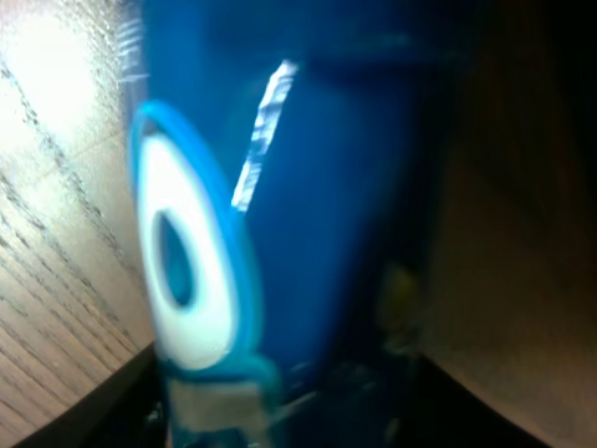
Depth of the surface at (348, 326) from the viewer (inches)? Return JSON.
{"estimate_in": 2.4}
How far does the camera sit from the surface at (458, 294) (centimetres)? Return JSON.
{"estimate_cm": 10.0}
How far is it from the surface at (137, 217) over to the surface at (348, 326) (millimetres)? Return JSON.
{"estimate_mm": 50}
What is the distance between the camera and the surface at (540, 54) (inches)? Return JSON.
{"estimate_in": 3.1}
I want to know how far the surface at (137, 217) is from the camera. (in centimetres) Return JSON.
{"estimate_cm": 8.4}
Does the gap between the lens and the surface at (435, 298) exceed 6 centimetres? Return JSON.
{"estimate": true}
